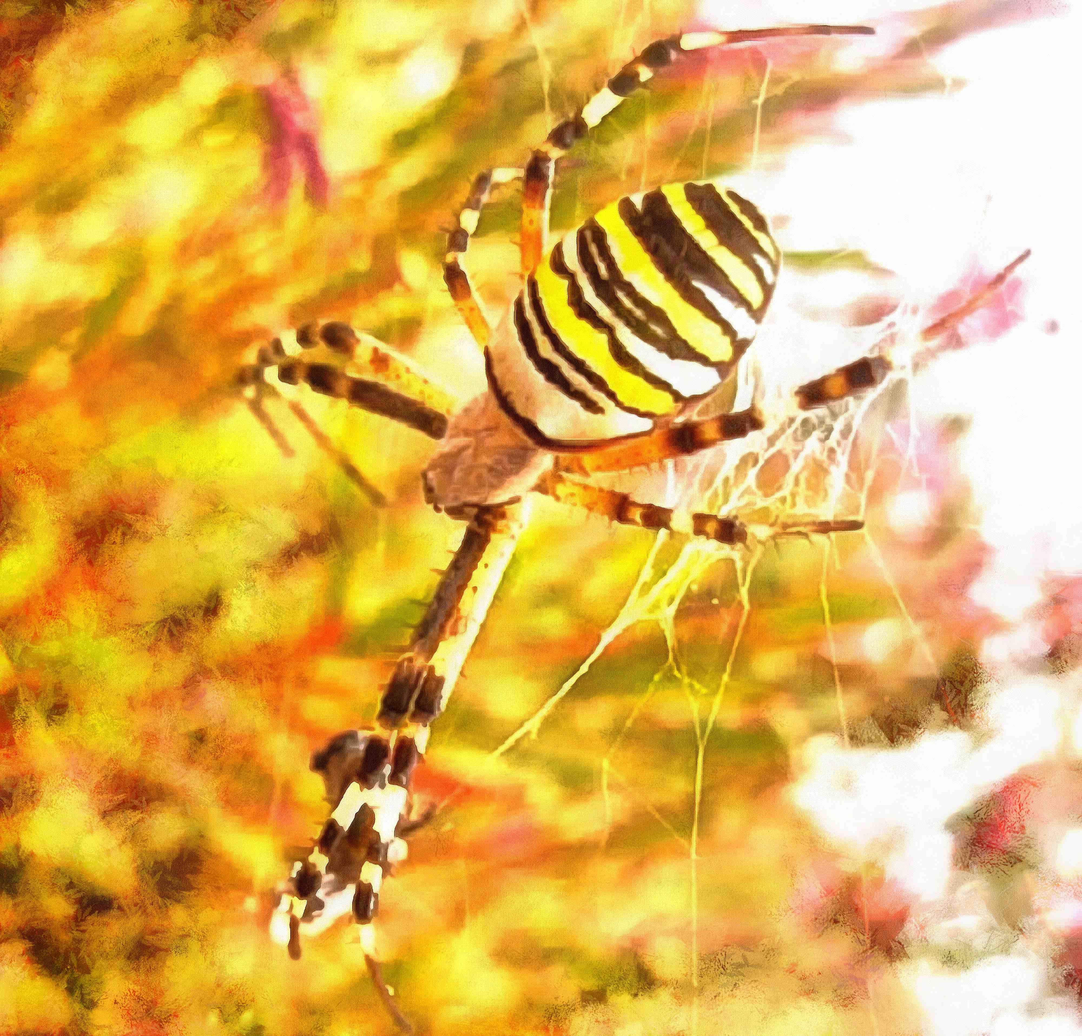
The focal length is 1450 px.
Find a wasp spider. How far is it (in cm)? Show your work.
Location: (546, 434)
Opposite edges: (273, 933), (779, 31)
Size in pixels = sqrt((779 - 273)^2 + (933 - 31)^2) = 1034 px
Actual size ≈ 3.5 cm
Distance = focal length * actual size / size in pixels = 1450 * 3.5 / 1034 = 4.9 cm
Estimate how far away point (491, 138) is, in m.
0.052
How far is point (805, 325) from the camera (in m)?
0.049
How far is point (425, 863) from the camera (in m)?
0.053
